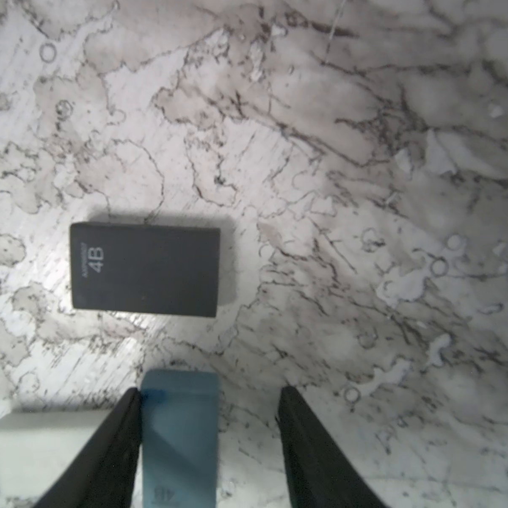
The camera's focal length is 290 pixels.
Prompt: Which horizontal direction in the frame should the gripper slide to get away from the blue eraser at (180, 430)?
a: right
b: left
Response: a

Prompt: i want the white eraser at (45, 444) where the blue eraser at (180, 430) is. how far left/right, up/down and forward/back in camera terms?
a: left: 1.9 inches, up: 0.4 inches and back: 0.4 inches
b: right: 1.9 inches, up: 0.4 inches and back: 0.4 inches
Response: b

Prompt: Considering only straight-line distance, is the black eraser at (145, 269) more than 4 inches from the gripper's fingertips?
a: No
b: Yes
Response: a

